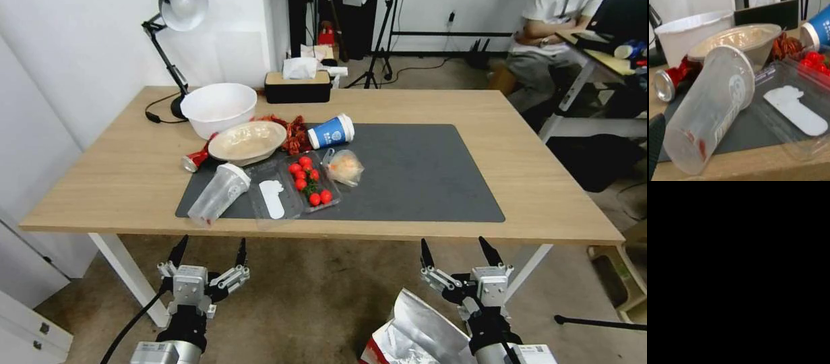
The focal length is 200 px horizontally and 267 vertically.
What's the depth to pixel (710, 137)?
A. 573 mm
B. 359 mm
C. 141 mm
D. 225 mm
D
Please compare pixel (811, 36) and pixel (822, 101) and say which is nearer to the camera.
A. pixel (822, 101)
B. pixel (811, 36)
A
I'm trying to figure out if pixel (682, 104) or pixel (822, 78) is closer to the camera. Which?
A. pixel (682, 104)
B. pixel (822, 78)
A
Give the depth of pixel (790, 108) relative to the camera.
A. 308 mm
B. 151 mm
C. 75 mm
A
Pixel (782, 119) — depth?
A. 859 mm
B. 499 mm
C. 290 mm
C
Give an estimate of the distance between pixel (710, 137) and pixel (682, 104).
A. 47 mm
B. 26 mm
A
